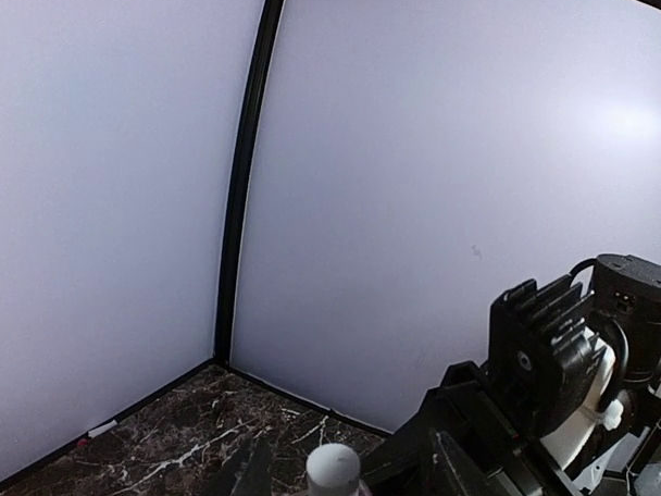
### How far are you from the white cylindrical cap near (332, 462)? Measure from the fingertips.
0.8 cm

